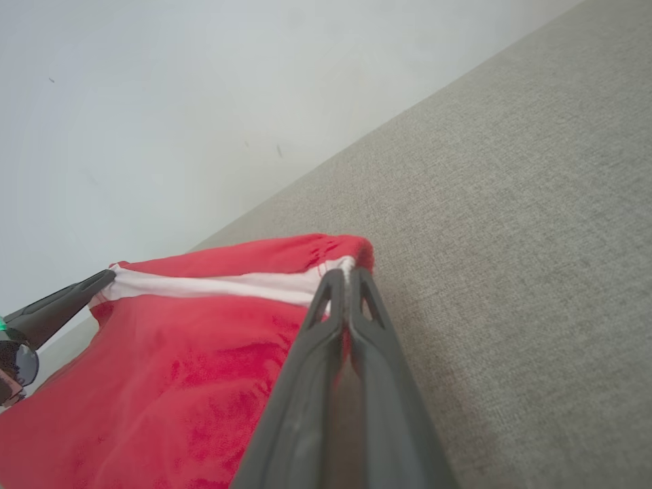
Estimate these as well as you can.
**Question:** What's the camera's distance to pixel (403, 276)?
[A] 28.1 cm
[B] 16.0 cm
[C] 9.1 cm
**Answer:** [B]

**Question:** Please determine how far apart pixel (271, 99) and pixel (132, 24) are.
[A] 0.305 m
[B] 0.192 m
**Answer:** [B]

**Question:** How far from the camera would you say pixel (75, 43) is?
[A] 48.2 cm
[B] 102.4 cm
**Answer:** [A]

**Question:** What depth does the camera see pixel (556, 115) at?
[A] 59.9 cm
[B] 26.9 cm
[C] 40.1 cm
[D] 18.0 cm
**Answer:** [D]

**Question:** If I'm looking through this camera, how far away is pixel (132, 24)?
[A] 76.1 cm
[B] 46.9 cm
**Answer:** [B]

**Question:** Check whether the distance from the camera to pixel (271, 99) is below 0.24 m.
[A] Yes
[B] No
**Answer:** [B]

